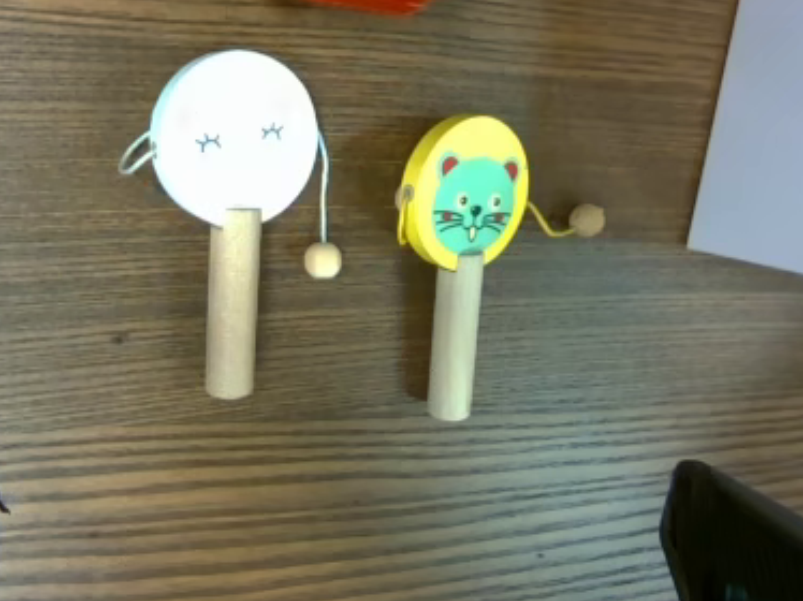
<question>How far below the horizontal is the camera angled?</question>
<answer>About 63 degrees</answer>
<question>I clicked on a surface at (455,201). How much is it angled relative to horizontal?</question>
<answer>About 16 degrees</answer>
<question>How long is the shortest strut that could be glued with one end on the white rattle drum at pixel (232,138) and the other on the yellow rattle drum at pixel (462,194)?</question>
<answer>About 19mm</answer>
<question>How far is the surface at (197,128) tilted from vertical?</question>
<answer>About 83 degrees</answer>
